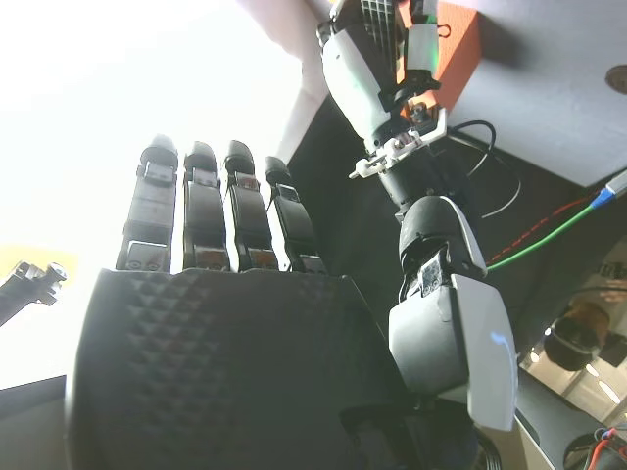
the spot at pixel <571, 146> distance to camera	517 mm
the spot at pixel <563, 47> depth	320 mm
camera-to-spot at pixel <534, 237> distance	734 mm
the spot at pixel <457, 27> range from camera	346 mm
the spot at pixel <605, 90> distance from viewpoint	347 mm
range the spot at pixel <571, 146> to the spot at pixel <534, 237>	275 mm
